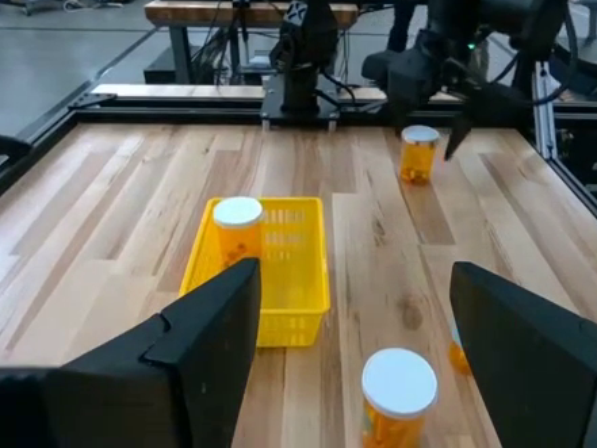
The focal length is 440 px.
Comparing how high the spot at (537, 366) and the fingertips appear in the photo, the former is lower.
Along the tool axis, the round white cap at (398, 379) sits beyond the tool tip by 118 millimetres.
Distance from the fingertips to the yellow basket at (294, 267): 335 millimetres.
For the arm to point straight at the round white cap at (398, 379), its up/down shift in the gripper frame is 133 millimetres down.
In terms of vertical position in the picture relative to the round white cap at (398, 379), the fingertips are further up.
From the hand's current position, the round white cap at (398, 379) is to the right.
